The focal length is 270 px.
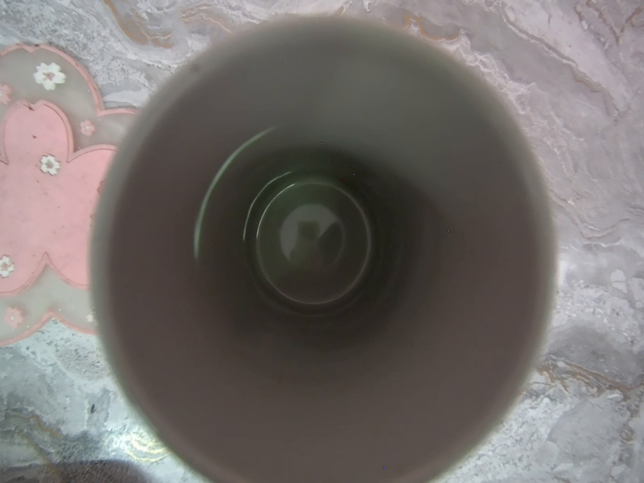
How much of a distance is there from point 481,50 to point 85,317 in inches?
11.29

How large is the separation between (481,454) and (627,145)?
22.4 centimetres

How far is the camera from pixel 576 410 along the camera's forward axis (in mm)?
188

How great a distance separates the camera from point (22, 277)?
0.495 feet

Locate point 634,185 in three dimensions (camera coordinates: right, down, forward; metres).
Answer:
(0.221, -0.037, 0.188)

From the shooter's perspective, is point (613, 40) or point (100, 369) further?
point (613, 40)

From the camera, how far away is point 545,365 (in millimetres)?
185

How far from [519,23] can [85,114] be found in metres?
0.275

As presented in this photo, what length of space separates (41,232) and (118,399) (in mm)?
97

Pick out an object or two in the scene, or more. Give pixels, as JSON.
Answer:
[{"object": "dark grey cup", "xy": [321, 250]}]

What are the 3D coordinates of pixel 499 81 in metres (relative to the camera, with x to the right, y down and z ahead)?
(0.118, -0.100, 0.176)

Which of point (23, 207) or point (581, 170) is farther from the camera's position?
point (581, 170)

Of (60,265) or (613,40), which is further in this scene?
(613,40)

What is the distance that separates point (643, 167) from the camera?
0.188 metres

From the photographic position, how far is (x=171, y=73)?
0.515 ft

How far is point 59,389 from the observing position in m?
0.156

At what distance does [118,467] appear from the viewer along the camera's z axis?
161 mm

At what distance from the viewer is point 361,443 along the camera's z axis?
66 millimetres
